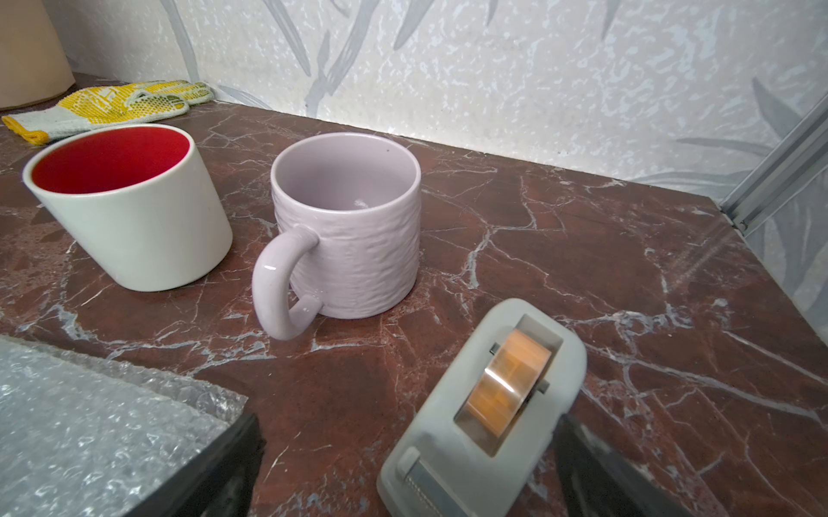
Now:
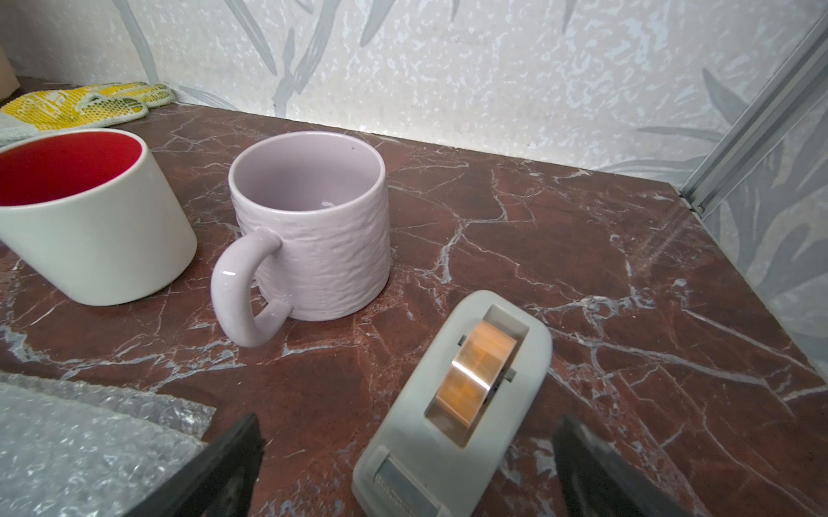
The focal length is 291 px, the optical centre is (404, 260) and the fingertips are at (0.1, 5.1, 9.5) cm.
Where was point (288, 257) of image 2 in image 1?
[323, 255]
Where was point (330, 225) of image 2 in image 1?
[366, 225]
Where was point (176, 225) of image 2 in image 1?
[215, 218]
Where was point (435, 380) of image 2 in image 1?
[465, 386]
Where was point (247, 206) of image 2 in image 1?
[288, 203]
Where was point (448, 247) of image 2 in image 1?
[475, 252]
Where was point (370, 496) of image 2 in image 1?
[398, 497]
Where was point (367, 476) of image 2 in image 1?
[396, 476]
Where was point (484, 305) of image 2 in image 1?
[516, 313]
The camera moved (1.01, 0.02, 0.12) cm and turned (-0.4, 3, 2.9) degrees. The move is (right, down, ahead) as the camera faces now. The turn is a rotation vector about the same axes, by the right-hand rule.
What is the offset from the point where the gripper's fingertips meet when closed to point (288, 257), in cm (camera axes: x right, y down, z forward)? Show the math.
In image 1: (323, 255)
Lens distortion: small
Without the rotation = (323, 255) rotated by (0.4, -3, -2.9) degrees = (306, 257)
Disparity in x = 306 − 288 = 18 px
Pixels from centre = 306 − 404 = -98 px
Depth = (focal length × move right − pixels from centre × move ahead) ÷ disparity = (291 × 1.01 − (-98) × 0.12) ÷ 18 = (293.91 − (-11.76)) ÷ 18 = 305.67 ÷ 18 = 17.0 cm
Right of the camera = (x − centre x) × depth ÷ focal length = (288 − 404) × 17.0 ÷ 291 = -6.8 cm
Down from the camera = (y − centre y) × depth ÷ focal length = (257 − 260) × 17.0 ÷ 291 = -0.2 cm
Offset = (right, down, depth) − fingertips = (-6.8, -0.2, 17.0) − (0.1, 5.1, 9.5) = (-6.9, -5.3, 7.5) cm
Between the fingers? no
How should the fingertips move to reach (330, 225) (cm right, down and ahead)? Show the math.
In image 1: (366, 225)
Lens distortion: small
Without the rotation = (366, 225) rotated by (0.4, -3, -2.9) degrees = (349, 225)
Disparity in x = 349 − 330 = 19 px
Pixels from centre = 349 − 404 = -55 px
Depth = (focal length × move right − pixels from centre × move ahead) ÷ disparity = (291 × 1.01 − (-55) × 0.12) ÷ 19 = (293.91 − (-6.6)) ÷ 19 = 300.51 ÷ 19 = 15.8 cm
Right of the camera = (x − centre x) × depth ÷ focal length = (330 − 404) × 15.8 ÷ 291 = -4.0 cm
Down from the camera = (y − centre y) × depth ÷ focal length = (225 − 260) × 15.8 ÷ 291 = -1.9 cm
Offset = (right, down, depth) − fingertips = (-4.0, -1.9, 15.8) − (0.1, 5.1, 9.5) = (-4.1, -7.0, 6.3) cm
Between the fingers? no
